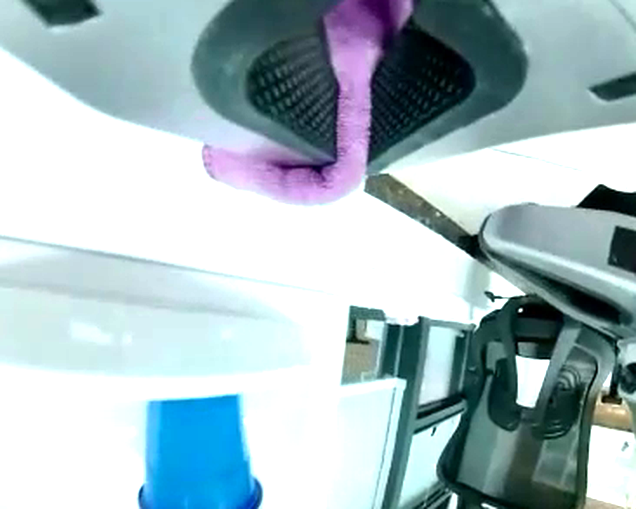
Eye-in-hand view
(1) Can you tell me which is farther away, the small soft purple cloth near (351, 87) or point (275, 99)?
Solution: The small soft purple cloth near (351, 87)
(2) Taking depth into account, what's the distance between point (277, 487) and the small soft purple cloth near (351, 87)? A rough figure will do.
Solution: 11 inches
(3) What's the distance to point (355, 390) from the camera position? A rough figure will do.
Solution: 42 inches
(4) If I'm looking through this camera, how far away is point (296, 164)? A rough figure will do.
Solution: 4 inches
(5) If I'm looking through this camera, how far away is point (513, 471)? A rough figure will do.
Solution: 20 inches
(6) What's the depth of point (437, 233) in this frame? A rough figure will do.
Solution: 35 inches
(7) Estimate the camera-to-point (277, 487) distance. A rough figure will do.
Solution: 7 inches
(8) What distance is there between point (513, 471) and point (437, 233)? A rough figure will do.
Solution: 33 inches
